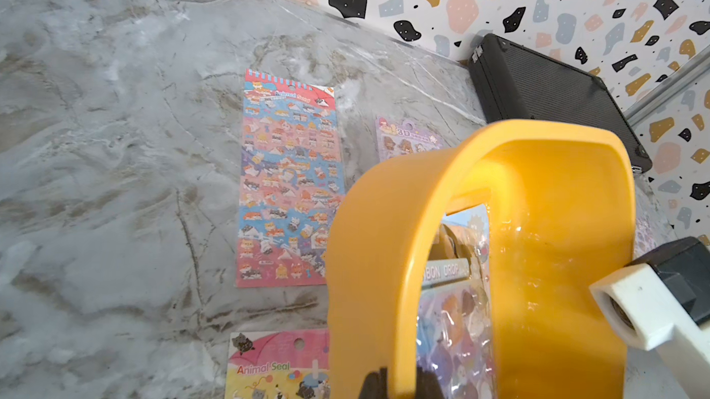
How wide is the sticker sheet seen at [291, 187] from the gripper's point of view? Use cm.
Roughly 9 cm.
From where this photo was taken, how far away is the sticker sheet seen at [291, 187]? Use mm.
Roughly 310 mm from the viewpoint.
